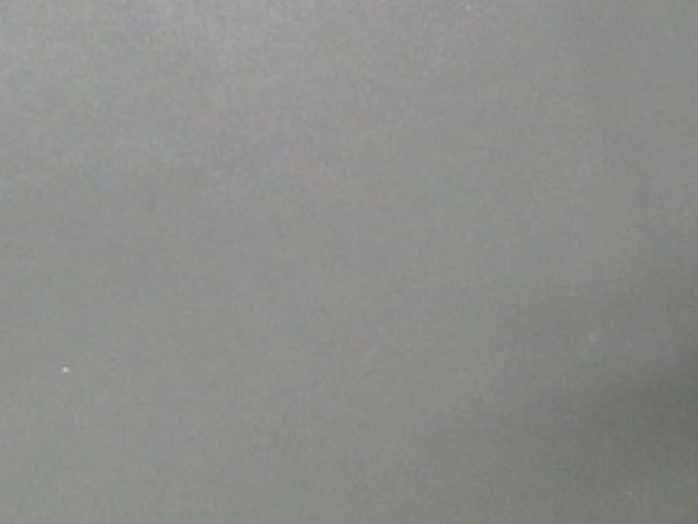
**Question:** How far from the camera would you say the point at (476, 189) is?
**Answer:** 55.5 cm

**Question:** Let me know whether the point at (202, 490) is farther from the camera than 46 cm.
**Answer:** Yep

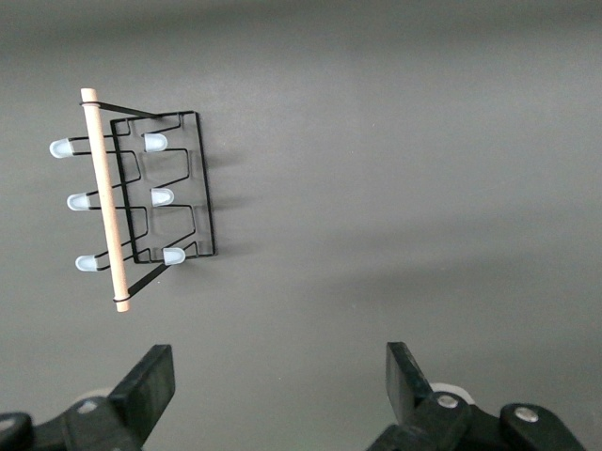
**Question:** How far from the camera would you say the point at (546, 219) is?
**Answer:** 57.7 cm

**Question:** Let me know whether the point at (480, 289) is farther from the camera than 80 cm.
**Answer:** Nope

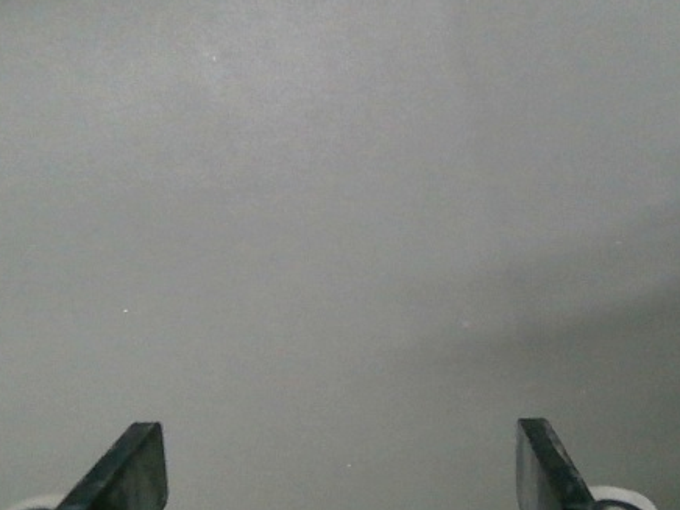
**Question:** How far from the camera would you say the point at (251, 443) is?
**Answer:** 61.3 cm

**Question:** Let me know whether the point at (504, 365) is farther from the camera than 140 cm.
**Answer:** Nope

